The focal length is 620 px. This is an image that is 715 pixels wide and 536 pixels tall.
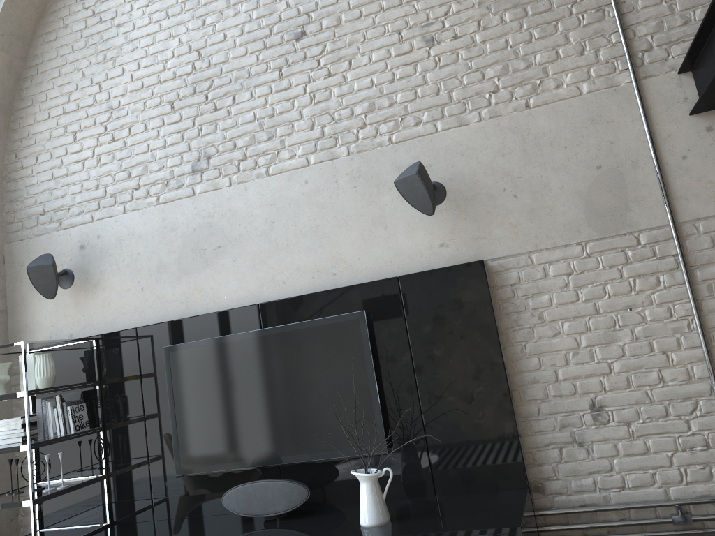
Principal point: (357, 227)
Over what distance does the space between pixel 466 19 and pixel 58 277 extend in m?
3.06

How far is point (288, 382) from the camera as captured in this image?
3507 millimetres

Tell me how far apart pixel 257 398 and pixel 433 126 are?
188 centimetres

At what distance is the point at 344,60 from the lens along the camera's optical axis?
3848mm

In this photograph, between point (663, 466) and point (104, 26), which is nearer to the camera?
point (663, 466)

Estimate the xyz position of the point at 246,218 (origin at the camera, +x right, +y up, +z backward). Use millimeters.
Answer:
(-700, 62, -3908)

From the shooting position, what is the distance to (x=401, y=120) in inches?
145

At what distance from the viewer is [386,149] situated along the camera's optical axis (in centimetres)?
367

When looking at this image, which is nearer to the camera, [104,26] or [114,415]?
[114,415]

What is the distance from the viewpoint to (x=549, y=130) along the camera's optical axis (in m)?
3.39

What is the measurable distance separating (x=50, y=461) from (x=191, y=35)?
9.77ft

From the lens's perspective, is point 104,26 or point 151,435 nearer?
point 151,435

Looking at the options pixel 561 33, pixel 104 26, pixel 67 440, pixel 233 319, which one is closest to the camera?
pixel 561 33

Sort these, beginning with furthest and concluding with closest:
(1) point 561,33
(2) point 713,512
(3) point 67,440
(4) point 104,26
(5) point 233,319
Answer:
(4) point 104,26
(3) point 67,440
(5) point 233,319
(1) point 561,33
(2) point 713,512

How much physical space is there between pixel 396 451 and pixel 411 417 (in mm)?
204

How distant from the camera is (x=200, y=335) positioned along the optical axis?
3.80m

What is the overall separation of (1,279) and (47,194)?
2.27ft

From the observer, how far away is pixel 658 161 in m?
3.18

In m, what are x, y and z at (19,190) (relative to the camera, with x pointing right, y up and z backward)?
(-2.49, 0.27, -4.54)

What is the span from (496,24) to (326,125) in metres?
1.17

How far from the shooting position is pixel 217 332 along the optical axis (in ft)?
12.3

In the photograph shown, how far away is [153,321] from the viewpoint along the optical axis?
4023 mm

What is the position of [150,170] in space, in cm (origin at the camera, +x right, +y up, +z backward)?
(-140, 39, -419)
